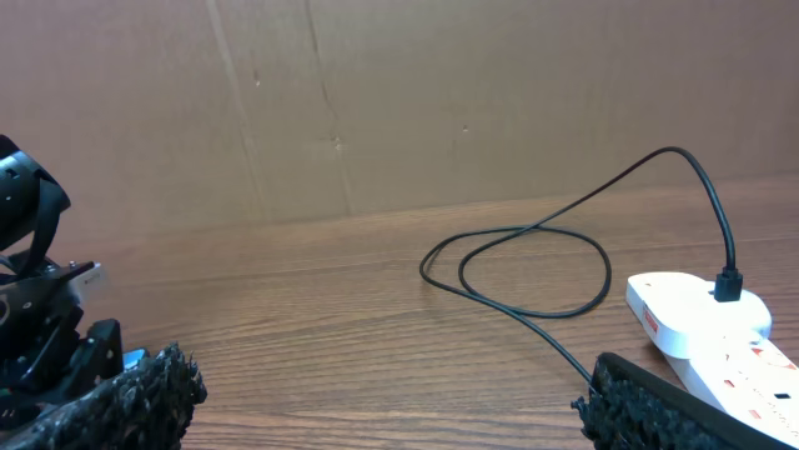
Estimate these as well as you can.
How far left or right should I steer the arm to line up with the white adapter at x=708, y=333?
(a) left: 20.7 centimetres
(b) right: 20.7 centimetres

b

So how far away from us is the white adapter at x=708, y=333 in this picture?
(a) 26.7 centimetres
(b) 16.6 centimetres
(c) 10.4 centimetres

a

